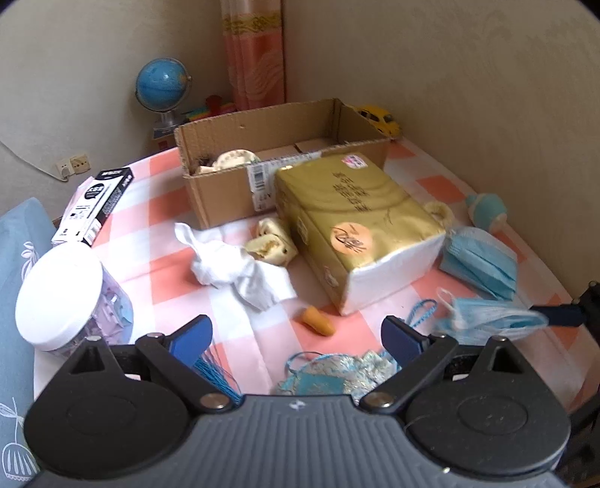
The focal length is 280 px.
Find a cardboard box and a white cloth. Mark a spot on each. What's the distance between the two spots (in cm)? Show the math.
Cardboard box: at (288, 133), depth ~ 37.4 cm
White cloth: at (219, 265), depth ~ 21.8 cm
Gap in the image plane ~ 18.7 cm
Depth gap = 37.4 - 21.8 = 15.6 cm
Total distance = sqrt(gap in the image plane**2 + depth gap**2) = sqrt(18.7**2 + 15.6**2) = 24.4 cm
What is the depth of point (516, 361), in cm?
6.6
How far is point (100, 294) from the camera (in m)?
0.169
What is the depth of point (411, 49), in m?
0.329
